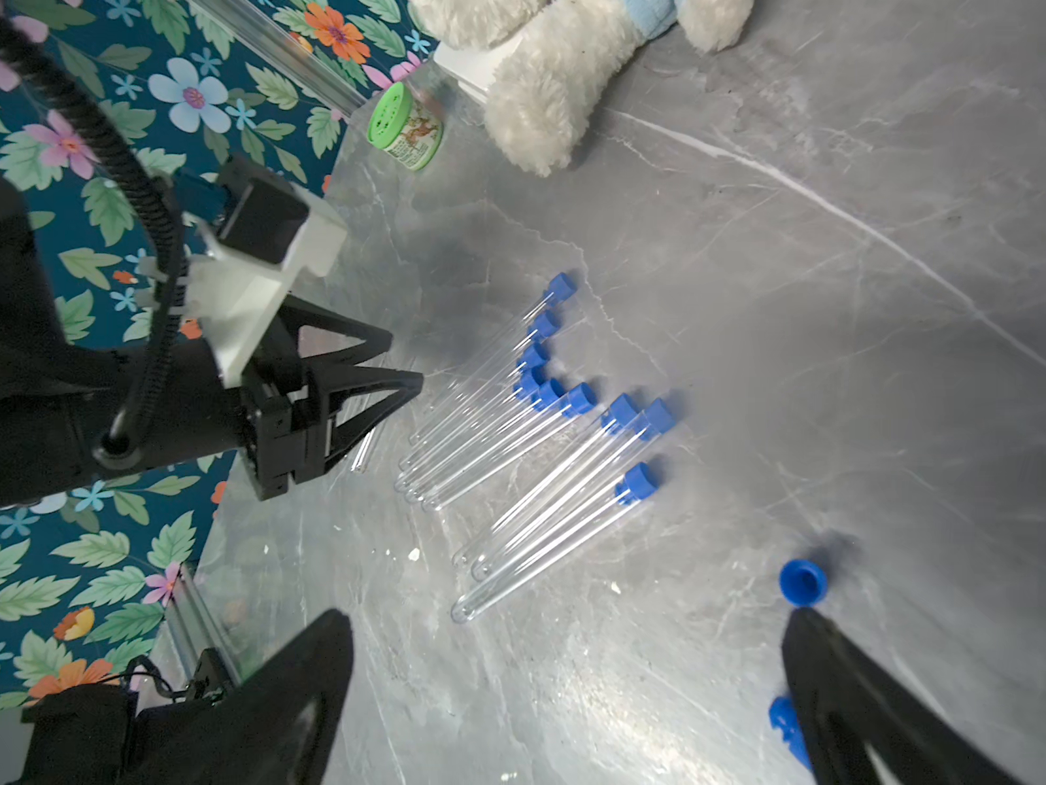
Between the test tube located at (616, 502) and the green jar located at (406, 132), the more distant from the lens is the green jar.
In this image, the depth of the blue stopper located at (803, 579) is roughly 6.6 in.
The green jar located at (406, 132) measures 3.0 in across.
